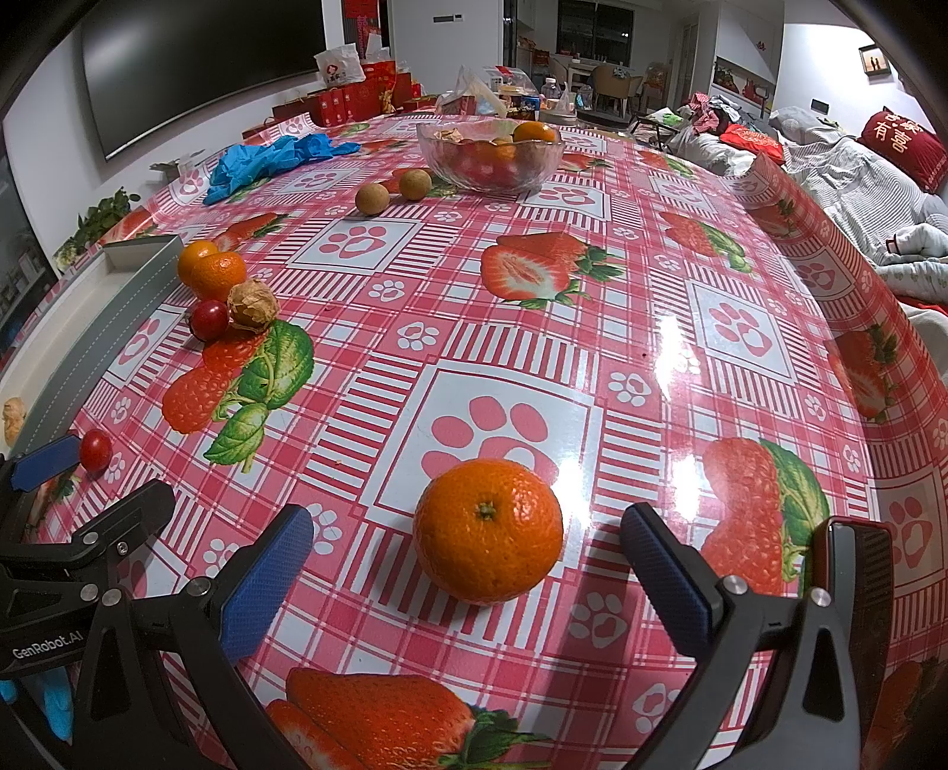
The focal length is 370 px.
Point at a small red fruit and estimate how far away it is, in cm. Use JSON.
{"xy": [208, 319], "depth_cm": 15.6}
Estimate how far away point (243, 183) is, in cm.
32.4
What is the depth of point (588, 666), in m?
0.084
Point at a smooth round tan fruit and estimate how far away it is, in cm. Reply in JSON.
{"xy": [373, 196], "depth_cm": 22.5}
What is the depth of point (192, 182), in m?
0.334
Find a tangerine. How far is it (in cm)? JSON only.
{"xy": [489, 525], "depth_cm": 7.8}
